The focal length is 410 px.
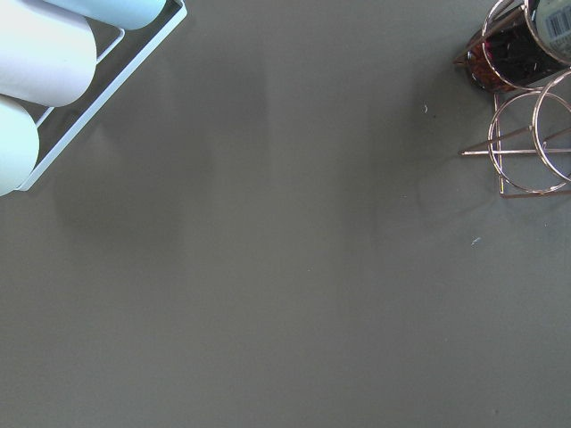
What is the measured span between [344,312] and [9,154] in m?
0.305

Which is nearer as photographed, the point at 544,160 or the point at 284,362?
the point at 544,160

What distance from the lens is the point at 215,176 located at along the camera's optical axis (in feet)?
1.295

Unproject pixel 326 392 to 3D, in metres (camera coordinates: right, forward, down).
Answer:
(0.039, 0.400, 0.170)

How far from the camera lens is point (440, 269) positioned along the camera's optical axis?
40.8 cm

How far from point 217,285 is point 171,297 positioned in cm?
4.4

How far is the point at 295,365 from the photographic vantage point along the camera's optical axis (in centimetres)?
39.8

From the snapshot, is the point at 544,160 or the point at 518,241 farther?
the point at 518,241

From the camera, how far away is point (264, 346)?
0.397m

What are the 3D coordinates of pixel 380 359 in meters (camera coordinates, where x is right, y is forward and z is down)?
(0.092, 0.404, 0.140)

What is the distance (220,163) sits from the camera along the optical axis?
0.395m

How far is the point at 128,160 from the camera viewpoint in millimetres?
390

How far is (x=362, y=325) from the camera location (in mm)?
403

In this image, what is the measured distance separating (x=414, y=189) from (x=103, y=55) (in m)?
0.320

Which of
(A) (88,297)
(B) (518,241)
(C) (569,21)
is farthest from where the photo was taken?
(B) (518,241)

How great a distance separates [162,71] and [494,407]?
46.1 centimetres

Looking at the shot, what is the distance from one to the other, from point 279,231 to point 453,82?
0.227m

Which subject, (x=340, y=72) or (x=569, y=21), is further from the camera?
(x=340, y=72)

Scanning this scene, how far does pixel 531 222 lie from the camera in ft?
1.362

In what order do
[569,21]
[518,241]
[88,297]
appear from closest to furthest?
1. [569,21]
2. [88,297]
3. [518,241]

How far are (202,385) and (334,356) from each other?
12.8cm

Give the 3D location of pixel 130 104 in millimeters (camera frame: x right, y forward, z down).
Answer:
(-146, 390, -105)

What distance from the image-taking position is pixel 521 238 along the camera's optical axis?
1.359 feet
